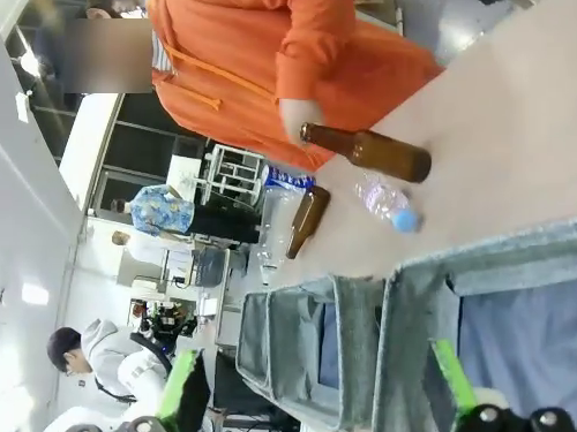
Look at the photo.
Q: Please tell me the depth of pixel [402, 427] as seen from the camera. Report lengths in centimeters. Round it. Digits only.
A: 42
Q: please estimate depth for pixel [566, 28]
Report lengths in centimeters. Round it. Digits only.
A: 36
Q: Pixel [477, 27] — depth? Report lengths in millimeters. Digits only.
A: 1680
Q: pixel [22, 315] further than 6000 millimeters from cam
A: No
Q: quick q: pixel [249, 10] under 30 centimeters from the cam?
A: No
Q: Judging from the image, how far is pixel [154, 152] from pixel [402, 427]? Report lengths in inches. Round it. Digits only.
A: 239
